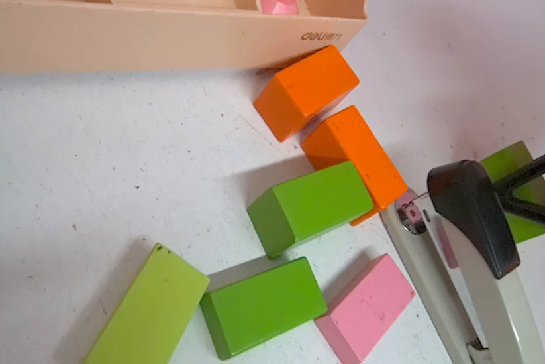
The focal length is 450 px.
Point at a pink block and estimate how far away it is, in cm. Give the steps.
Position in the image: (366, 308)
Endpoints: (341, 289), (389, 329)
Size in pixels = √((389 − 341)² + (329 − 289)²) = 62 px
Actual size ≈ 3.4 cm
Distance from the camera = focal length × actual size ÷ size in pixels = 450 × 3.4 ÷ 62 = 24.7 cm
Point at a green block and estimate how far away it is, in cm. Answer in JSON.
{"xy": [260, 305], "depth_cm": 21.1}
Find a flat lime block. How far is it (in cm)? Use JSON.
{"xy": [143, 325], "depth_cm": 18.4}
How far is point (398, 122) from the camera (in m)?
0.33
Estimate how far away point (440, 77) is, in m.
0.38
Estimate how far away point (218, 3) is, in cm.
24.5
